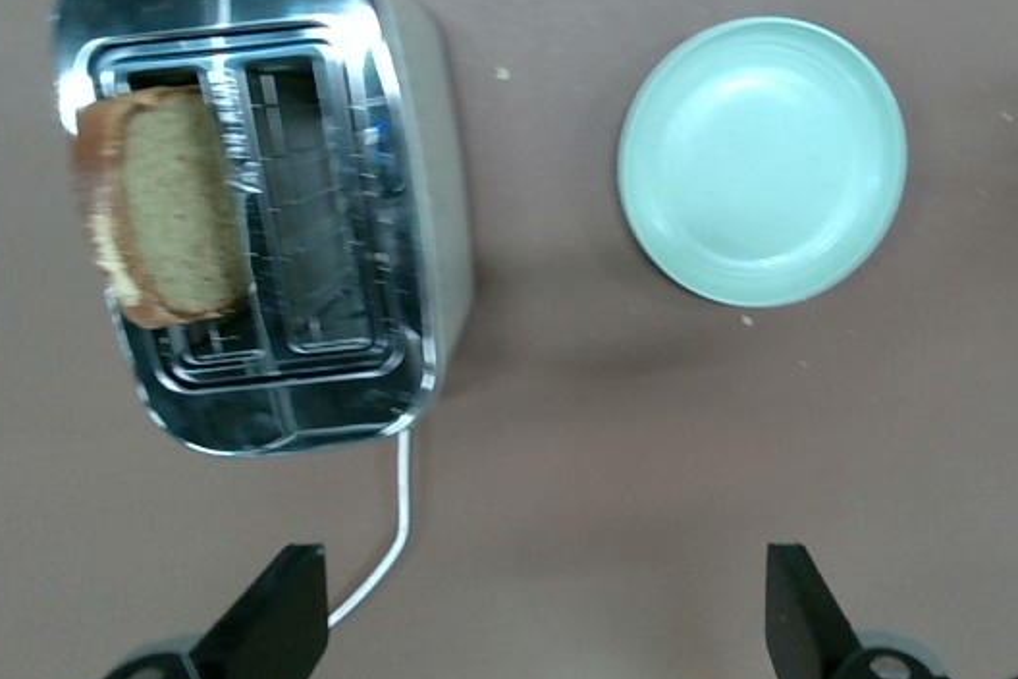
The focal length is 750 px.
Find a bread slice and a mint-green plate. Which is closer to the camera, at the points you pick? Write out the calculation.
Bread slice: at (151, 170), depth ~ 31.7 cm
Mint-green plate: at (764, 143), depth ~ 53.1 cm
Comparison: 31.7 < 53.1
Closer: bread slice
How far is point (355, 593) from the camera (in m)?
0.599
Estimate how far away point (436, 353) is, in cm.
37.8
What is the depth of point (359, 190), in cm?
34.9
